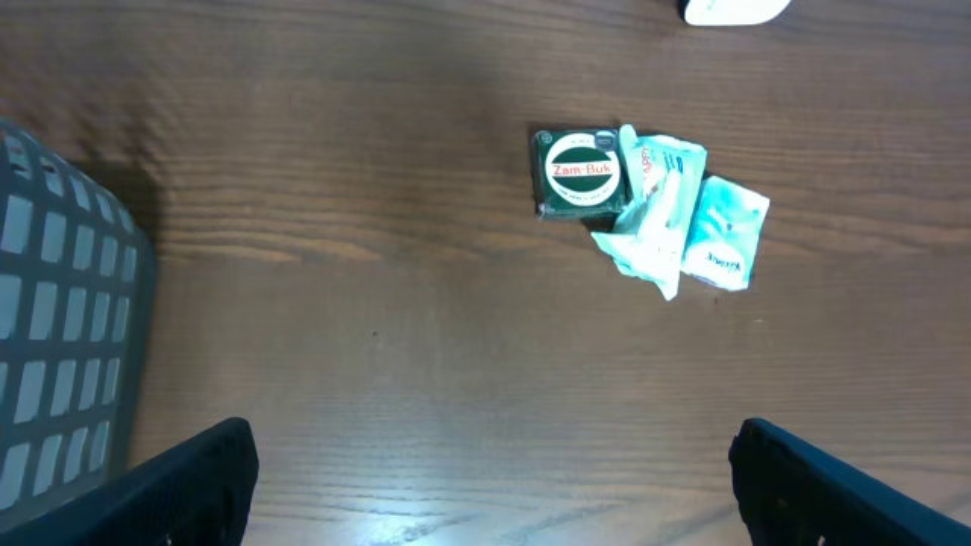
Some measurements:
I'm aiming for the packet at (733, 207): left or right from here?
Right.
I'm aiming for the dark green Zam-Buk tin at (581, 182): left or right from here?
Right.
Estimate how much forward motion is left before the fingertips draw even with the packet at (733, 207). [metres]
0.280 m.
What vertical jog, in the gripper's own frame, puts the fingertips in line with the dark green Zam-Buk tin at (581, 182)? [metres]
Down 0.026 m.
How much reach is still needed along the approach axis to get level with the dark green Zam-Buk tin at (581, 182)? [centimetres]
28.4 cm.
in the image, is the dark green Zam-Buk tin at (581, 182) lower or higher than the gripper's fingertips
Higher.
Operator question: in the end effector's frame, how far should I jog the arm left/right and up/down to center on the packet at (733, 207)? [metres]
Right 0.182 m / down 0.043 m.
